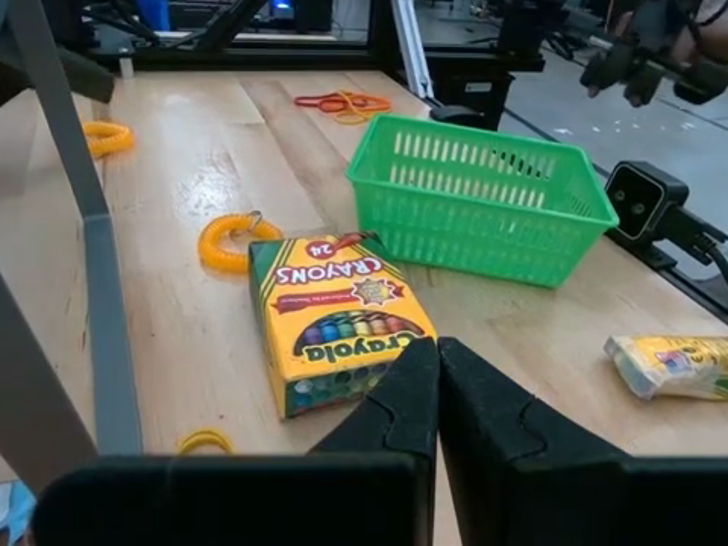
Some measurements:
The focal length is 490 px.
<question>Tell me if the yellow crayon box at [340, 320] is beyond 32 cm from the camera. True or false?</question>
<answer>False</answer>
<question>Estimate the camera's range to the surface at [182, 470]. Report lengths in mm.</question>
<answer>Approximately 36 mm</answer>
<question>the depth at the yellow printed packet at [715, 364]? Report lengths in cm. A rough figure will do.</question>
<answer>Approximately 23 cm</answer>
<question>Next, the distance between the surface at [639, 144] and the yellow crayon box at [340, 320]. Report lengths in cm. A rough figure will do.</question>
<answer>Approximately 321 cm</answer>
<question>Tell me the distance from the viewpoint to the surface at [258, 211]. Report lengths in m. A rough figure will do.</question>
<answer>Approximately 0.33 m</answer>
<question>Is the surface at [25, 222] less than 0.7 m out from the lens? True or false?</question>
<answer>True</answer>
